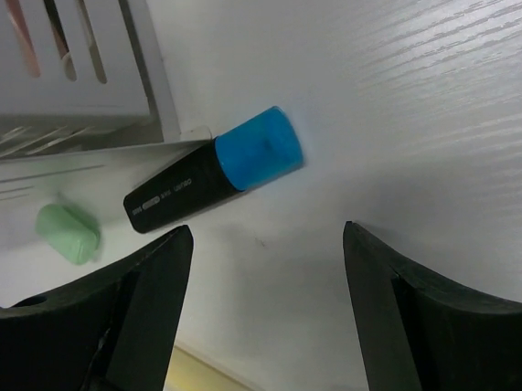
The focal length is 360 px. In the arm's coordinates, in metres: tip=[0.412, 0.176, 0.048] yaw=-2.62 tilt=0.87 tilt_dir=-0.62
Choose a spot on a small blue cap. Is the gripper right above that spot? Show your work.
Small blue cap: pixel (261, 150)
Where the gripper would land: (290, 223)
Offset right in the image ~ -0.004 m
Offset up in the image ~ 0.033 m
Image right, in the arm's axes = (cos(yaw), sin(yaw)) = (cos(-2.62), sin(-2.62)) = (-0.867, -0.498)
Image up, in the arm's axes = (-sin(yaw), cos(yaw)) = (0.498, -0.867)
Move = offset right * image right + offset up * image up = -0.004 * (-0.867, -0.498) + 0.033 * (0.498, -0.867) = (0.020, -0.027) m
Target = tip + move = (0.412, 0.176) + (0.020, -0.027) = (0.432, 0.149) m
Distance to move = sqrt(0.020**2 + (-0.027)**2) = 0.034 m
Lined up (within 0.02 m)? 0.034 >= 0.02, so no
